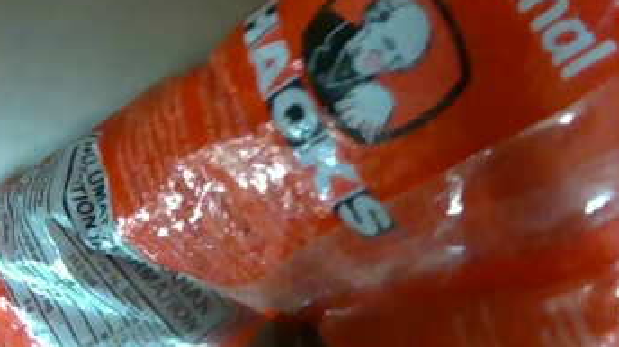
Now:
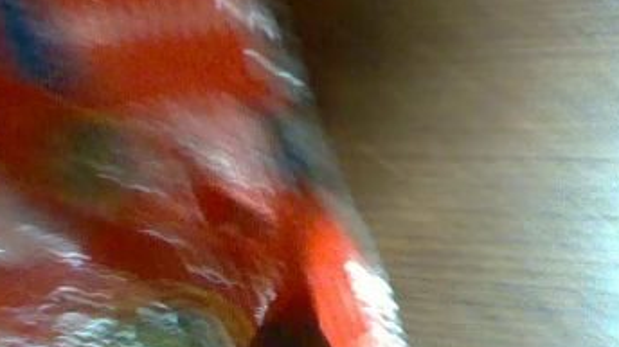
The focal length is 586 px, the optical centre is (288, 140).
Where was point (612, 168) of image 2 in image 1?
out of view
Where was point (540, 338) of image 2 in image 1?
out of view
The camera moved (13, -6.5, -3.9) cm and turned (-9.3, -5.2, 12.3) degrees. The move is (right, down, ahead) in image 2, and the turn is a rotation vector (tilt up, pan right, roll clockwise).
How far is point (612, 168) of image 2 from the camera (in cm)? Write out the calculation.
In image 1: out of view, so can't triangulate
Depth by eye ~ 7.0 cm
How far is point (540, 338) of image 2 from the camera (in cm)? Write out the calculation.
In image 1: out of view, so can't triangulate
Depth by eye ~ 8.6 cm
